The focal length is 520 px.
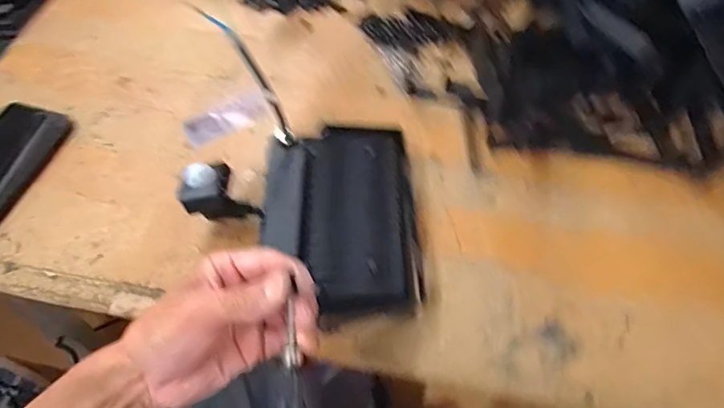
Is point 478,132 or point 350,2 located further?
point 350,2

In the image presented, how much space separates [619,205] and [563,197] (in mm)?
49

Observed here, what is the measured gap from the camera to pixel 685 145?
0.482 m

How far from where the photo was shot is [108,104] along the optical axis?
0.555 meters

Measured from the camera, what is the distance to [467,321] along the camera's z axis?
0.404m

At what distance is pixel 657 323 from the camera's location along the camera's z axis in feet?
1.331

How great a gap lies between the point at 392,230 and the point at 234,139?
0.184m

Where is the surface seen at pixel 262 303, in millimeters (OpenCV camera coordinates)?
(-59, 59, 307)

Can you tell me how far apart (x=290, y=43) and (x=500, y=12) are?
245mm

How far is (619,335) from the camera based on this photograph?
0.400 metres

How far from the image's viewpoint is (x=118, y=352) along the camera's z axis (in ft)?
1.031

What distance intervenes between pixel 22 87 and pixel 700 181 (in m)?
0.693

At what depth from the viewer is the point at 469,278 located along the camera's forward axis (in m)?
0.420

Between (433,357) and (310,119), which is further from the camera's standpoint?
(310,119)

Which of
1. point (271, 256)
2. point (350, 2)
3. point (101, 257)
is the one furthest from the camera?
point (350, 2)

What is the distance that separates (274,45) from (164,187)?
22.4 centimetres

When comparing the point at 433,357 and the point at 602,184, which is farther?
the point at 602,184

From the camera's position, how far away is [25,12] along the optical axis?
68.6 cm

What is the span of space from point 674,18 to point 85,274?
1.863 ft

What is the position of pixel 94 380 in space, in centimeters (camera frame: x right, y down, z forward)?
(-16.5, 10.9, 31.9)

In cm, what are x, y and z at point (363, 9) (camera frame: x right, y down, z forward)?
(0.1, -23.9, 63.5)

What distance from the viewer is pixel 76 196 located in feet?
1.596

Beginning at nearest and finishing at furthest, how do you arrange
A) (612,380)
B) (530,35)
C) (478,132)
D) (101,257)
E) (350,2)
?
1. (612,380)
2. (101,257)
3. (478,132)
4. (530,35)
5. (350,2)
